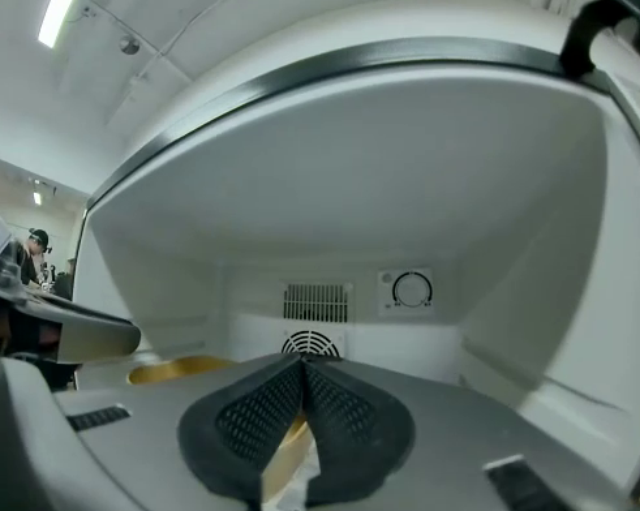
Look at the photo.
Measured from the camera, the surface at (325, 296) is 25cm away.
When the surface at (190, 149) and the surface at (190, 306) are compared by camera distance, the farther is the surface at (190, 306).
In this image, the depth of the surface at (129, 342) is roughly 11cm.
